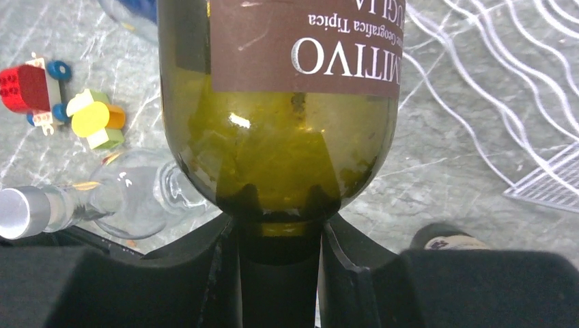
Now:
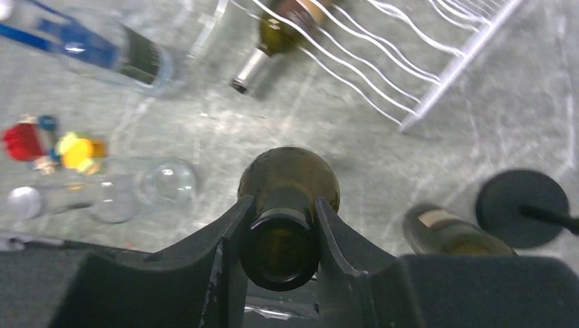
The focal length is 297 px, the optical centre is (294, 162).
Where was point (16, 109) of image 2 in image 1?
[21, 43]
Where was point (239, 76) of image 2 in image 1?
hidden
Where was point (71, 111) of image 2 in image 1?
[92, 62]
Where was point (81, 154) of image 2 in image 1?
[95, 123]
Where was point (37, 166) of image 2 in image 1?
[38, 122]
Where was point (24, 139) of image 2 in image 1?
[27, 85]
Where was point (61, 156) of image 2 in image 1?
[69, 118]
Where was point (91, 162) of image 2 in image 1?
[105, 134]
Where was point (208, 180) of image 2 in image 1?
hidden
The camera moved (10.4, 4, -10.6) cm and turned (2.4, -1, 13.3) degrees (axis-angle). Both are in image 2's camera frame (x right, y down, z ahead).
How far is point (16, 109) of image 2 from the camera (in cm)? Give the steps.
In image 1: (21, 43)
Lens distortion: small
Without the rotation = (21, 43) rotated by (-2.4, 1, -13.3) degrees = (15, 122)
Shift in y = 122 − 109 = 13 px
Pixels from centre = 122 − 162 = -40 px
Depth = (focal length × move down − pixels from centre × move ahead) / shift = (297 × 4 − (-40) × (-10.6)) / 13 = (1188 − 424) / 13 = 764 / 13 = 58.8 cm
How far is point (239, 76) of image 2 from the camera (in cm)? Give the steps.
In image 1: hidden, so can't triangulate
Depth by eye ≈ 44.0 cm
